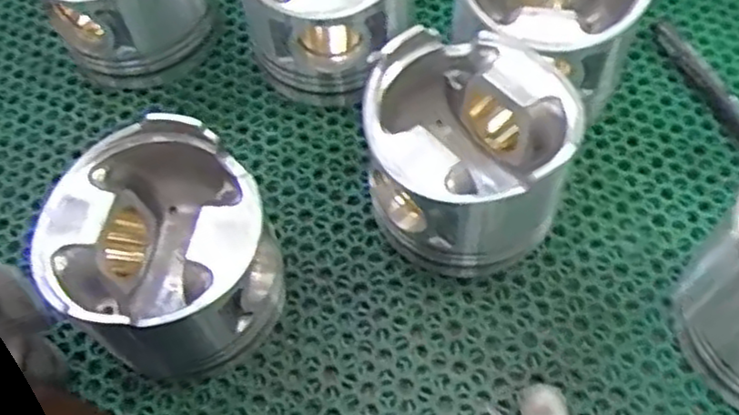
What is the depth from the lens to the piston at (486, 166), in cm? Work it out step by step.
Edge pixels: (480, 33), (480, 276)
Real size parallel to the image plane ≈ 14.0 cm
Size in the image = 276 - 33 = 243 px
Focal length ≈ 710 px
Depth = focal length × real size / size in the image = 710 × 14.0 / 243 = 40.9 cm
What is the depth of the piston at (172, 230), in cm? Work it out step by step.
Edge pixels: (79, 157), (246, 353)
Real size parallel to the image plane ≈ 13.6 cm
Size in the image = √((246 - 79)² + (353 - 157)²) = 257 px
Depth = focal length × real size / size in the image = 710 × 13.6 / 257 = 37.6 cm
